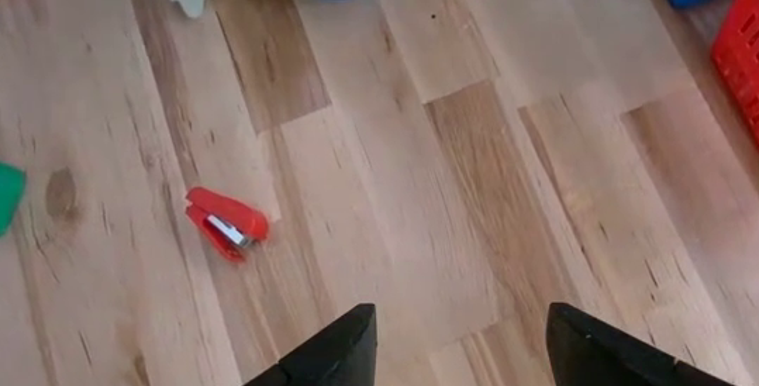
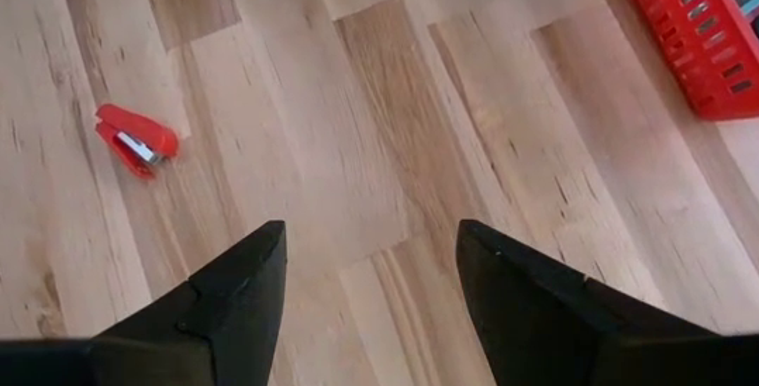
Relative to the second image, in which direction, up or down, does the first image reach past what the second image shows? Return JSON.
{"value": "up"}
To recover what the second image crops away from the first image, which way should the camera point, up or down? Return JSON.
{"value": "up"}
